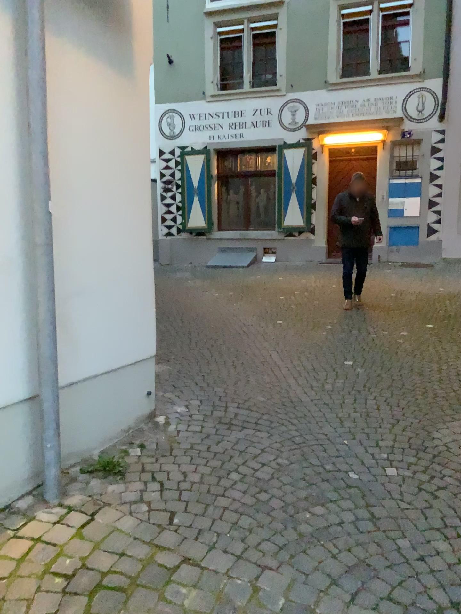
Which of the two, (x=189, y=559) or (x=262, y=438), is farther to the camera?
(x=262, y=438)

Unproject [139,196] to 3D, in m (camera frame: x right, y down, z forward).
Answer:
(-0.50, -0.57, 2.80)

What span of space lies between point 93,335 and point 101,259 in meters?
0.39

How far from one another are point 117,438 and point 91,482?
0.46 metres

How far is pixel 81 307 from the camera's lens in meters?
2.49

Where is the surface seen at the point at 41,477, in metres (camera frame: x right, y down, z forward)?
(-0.81, 0.76, 2.18)

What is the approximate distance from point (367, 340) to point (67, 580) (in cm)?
376

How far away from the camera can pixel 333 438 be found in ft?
9.77

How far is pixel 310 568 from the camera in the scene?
187 cm

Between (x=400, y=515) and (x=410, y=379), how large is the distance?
182 cm

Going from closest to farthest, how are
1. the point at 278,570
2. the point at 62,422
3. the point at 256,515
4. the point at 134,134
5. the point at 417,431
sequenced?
the point at 278,570, the point at 256,515, the point at 62,422, the point at 134,134, the point at 417,431

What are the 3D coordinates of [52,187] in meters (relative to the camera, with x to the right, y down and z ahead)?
(-0.78, -0.50, 2.25)

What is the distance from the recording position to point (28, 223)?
2.13 metres

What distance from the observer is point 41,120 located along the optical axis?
2062 millimetres

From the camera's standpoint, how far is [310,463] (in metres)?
2.67

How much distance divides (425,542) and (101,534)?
1291 millimetres

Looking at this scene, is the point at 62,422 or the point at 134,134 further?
the point at 134,134

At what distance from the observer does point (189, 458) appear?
2623 millimetres

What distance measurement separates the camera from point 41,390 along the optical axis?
2.12 metres

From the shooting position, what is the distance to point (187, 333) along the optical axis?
16.4 feet

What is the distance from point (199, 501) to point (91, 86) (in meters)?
2.00

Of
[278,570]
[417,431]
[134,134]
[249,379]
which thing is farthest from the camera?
[249,379]

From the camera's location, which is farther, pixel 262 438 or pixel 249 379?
pixel 249 379
